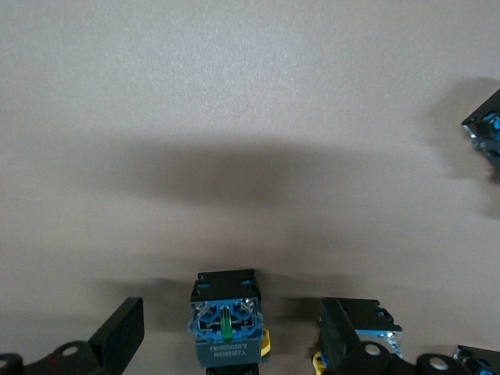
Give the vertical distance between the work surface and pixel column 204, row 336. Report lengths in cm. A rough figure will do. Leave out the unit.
3
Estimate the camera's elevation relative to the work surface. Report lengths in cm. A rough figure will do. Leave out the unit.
16
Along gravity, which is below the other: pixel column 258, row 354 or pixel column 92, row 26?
pixel column 92, row 26
